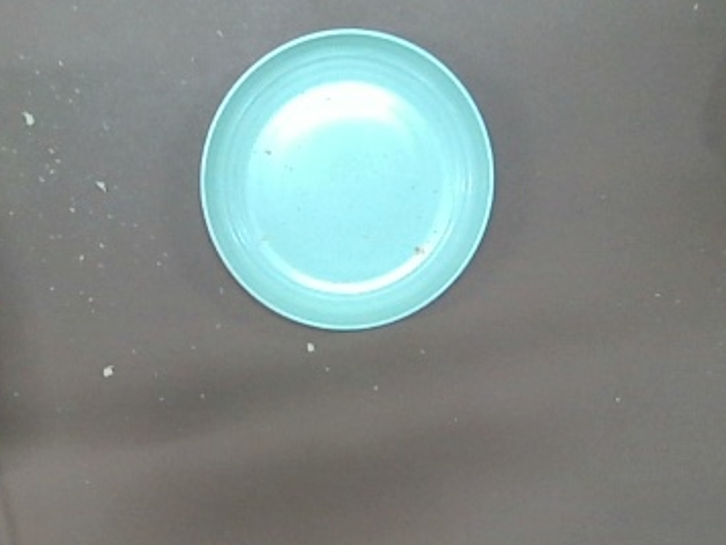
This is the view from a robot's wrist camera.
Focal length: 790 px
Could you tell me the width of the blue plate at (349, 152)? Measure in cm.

Approximately 19.7 cm.

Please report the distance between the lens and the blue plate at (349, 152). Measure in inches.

It's 21.5 in away.

